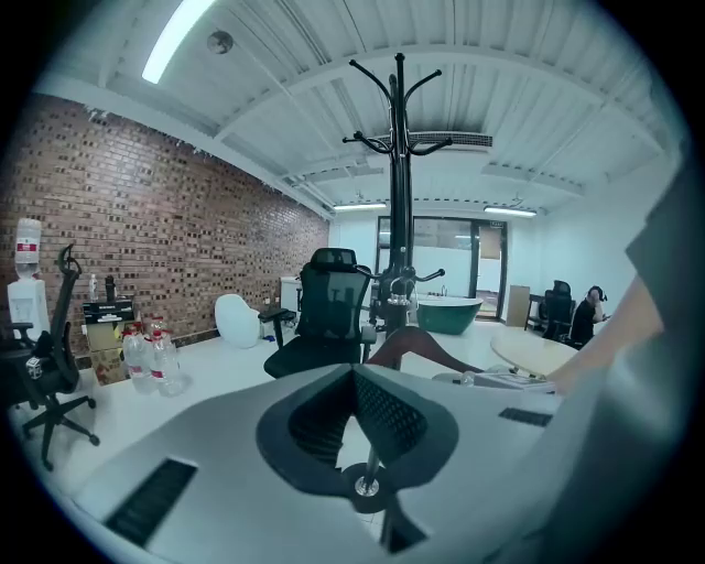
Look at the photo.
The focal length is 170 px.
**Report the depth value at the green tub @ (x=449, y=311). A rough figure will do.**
It's roughly 437 cm from the lens.

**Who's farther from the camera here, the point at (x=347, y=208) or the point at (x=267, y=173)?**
The point at (x=347, y=208) is further.

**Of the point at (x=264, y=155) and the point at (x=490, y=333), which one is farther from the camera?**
The point at (x=490, y=333), by depth.

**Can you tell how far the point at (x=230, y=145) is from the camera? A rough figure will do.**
The point at (x=230, y=145) sits about 276 cm away.

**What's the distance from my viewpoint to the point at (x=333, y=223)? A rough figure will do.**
Around 770 cm.

